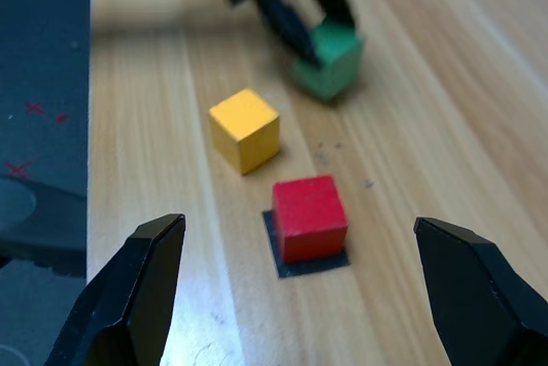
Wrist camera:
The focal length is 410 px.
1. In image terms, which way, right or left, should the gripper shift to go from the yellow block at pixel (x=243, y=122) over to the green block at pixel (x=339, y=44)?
right
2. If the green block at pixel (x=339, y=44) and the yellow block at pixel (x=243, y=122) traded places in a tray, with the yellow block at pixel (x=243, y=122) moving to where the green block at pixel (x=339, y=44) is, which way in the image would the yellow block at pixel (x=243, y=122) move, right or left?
right
